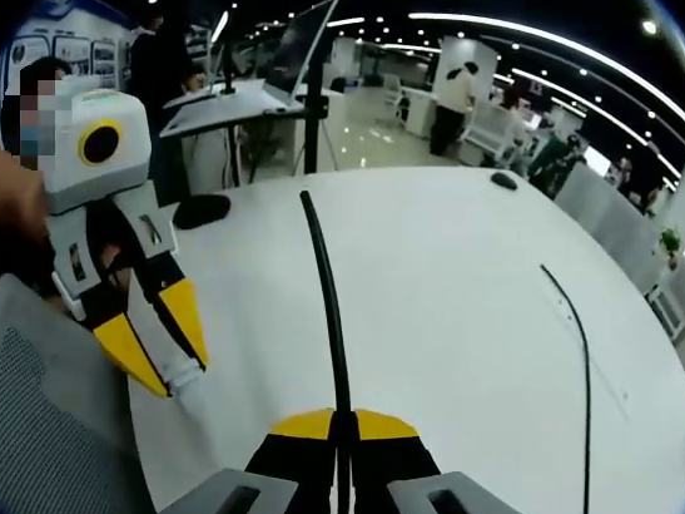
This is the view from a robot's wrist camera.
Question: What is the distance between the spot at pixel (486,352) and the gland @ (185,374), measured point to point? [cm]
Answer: ~30.1 cm

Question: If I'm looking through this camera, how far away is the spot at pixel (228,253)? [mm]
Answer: ~337 mm

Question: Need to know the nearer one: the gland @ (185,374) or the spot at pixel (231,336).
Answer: the gland @ (185,374)

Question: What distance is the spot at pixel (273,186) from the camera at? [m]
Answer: ~0.488 m

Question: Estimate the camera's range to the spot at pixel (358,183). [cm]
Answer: ~53.3 cm

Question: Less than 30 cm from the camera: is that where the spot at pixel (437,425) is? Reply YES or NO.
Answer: YES

